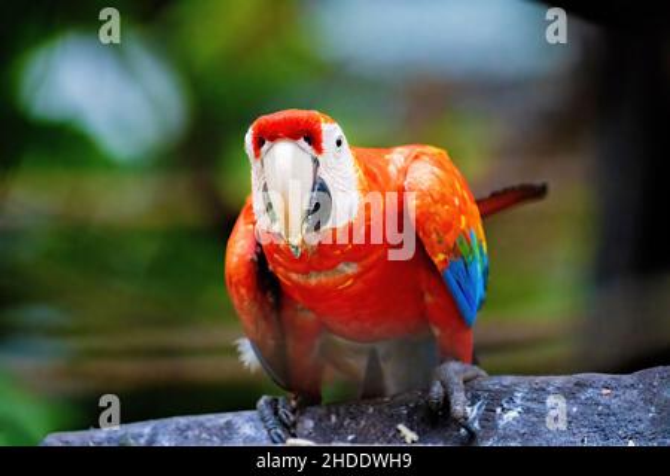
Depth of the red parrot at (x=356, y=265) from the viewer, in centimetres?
92.6 cm, roughly.
